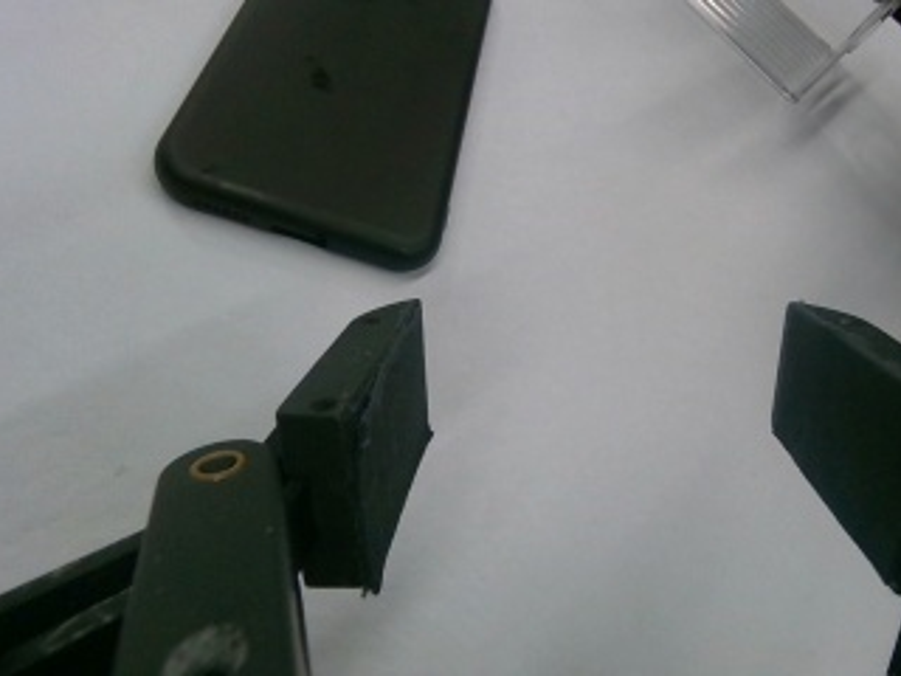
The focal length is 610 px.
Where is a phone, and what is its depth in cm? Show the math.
Pixel: (311, 145)
Edge pixels: (195, 84), (460, 139)
Apparent size = sqrt((460 - 195)^2 + (139 - 84)^2) = 271 px
True size: about 7.8 cm
Distance = focal length * true size / apparent size = 610 * 7.8 / 271 = 17.6 cm
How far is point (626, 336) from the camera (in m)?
0.208
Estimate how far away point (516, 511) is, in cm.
16.3
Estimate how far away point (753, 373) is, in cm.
22.7
